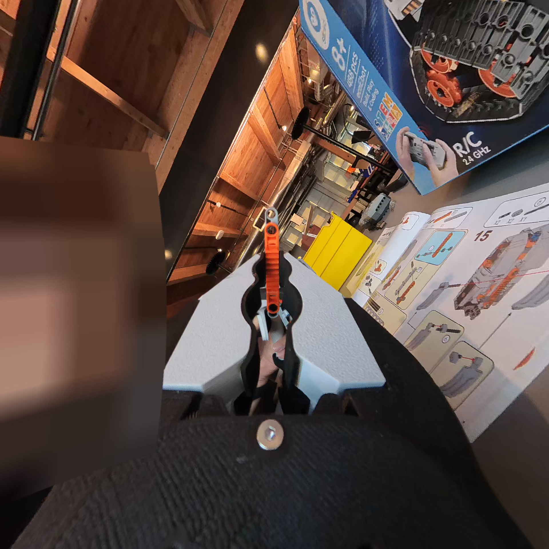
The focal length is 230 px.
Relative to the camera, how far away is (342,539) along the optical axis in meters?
0.04

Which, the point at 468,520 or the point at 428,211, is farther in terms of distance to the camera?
the point at 428,211

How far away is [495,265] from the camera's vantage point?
118 millimetres

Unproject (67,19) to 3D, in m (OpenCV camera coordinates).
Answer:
(-1.414, -1.738, 1.572)

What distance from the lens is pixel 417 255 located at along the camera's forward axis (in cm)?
20.1

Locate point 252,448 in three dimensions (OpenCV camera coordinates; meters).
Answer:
(-0.005, 0.036, 0.048)

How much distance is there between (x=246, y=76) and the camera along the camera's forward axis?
3023mm

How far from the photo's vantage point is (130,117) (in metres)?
2.69

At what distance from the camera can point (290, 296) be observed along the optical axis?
0.336ft

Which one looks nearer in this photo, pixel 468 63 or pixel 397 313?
pixel 468 63

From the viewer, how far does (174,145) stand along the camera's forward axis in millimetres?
2956

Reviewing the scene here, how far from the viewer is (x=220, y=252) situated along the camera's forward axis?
317.6 centimetres

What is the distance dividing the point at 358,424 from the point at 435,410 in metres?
0.02

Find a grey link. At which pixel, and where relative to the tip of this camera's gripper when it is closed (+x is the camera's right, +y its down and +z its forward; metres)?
[271,216], offset (0.000, -0.021, -0.018)

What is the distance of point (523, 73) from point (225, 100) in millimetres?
3753

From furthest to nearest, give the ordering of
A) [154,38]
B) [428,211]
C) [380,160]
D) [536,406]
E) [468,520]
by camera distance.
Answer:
[380,160] → [154,38] → [428,211] → [536,406] → [468,520]

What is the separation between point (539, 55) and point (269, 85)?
5.90 meters

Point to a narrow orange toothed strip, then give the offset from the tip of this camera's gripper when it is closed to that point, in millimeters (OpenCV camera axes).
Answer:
(272, 267), offset (0, 9, -22)

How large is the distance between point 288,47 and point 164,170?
3.10 metres
